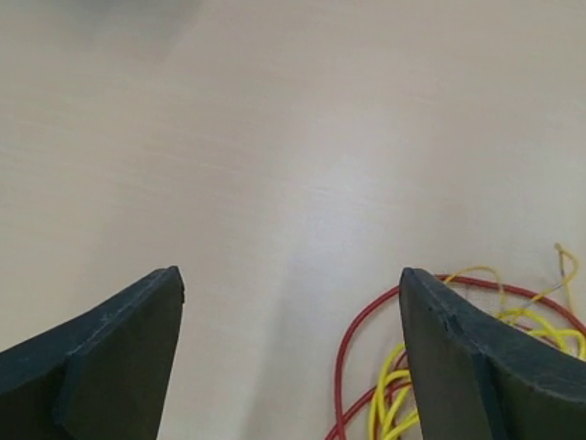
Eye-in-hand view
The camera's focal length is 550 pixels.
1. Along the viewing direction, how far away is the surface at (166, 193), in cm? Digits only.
29.5
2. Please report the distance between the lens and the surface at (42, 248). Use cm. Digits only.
29.0
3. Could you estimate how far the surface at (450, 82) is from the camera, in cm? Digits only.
30.3
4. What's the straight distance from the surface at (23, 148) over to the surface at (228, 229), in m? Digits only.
0.130
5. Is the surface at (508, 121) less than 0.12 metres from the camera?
No
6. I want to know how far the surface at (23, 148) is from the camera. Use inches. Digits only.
12.3
